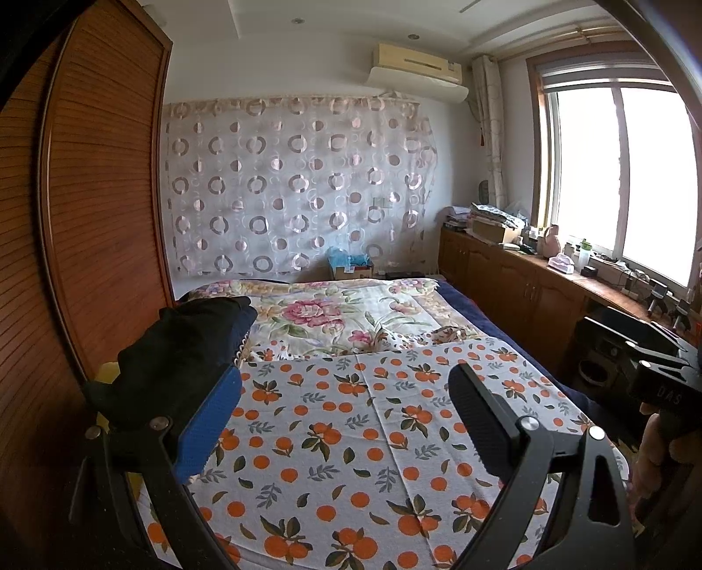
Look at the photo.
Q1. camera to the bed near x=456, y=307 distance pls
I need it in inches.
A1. 51.7 inches

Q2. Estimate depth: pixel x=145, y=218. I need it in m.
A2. 0.849 metres

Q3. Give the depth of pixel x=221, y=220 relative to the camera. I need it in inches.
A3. 73.1 inches

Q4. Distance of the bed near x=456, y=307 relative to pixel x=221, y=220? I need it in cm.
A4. 172.6 centimetres

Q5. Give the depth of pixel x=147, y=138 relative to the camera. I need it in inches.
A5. 29.5 inches

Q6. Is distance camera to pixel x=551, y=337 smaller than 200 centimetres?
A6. Yes

